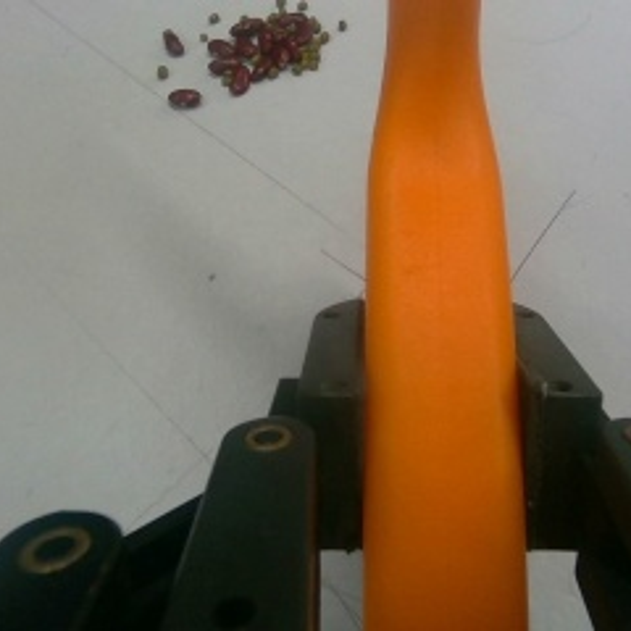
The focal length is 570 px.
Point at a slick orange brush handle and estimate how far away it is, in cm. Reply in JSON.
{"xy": [445, 495], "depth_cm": 7.5}
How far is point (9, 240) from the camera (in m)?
0.224
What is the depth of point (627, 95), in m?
0.252
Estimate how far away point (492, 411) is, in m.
0.079
